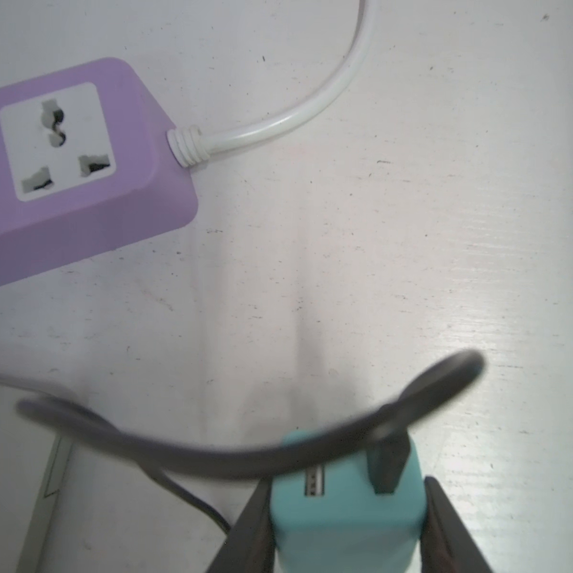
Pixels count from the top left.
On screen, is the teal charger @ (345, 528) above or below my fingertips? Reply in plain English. The teal charger @ (345, 528) appears below the fingertips in the photo.
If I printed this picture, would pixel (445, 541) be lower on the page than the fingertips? Yes.
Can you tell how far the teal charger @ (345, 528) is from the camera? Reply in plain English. In camera coordinates, the teal charger @ (345, 528) has a depth of 7.5 centimetres.
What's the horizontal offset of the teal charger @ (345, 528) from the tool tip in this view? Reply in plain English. To be in line with the teal charger @ (345, 528), the fingertips should slide 0.4 centimetres right.
